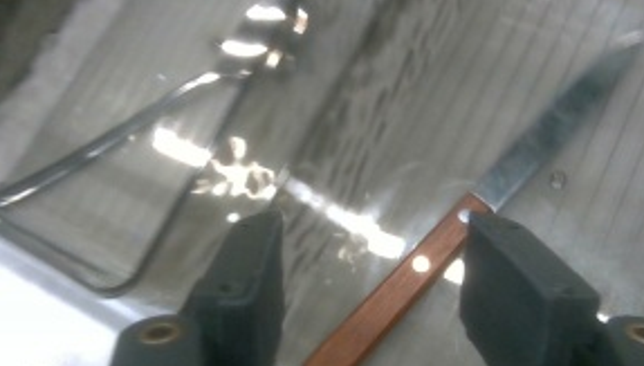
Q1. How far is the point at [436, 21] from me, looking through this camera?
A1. 9.2 inches

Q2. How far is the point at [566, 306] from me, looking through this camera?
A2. 2.7 inches

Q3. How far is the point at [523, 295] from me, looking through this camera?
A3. 3.0 inches

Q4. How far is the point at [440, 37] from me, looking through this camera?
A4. 9.4 inches

